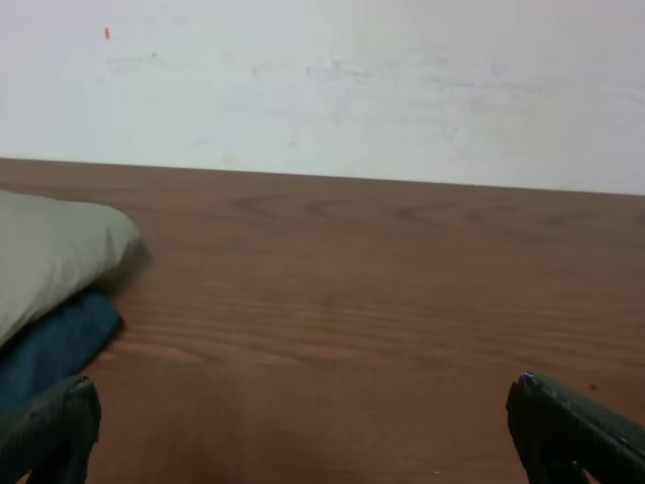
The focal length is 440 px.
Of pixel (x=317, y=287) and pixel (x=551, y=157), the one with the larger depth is pixel (x=551, y=157).
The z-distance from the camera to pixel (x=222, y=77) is 544 mm.
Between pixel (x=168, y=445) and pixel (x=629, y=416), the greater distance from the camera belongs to pixel (x=629, y=416).
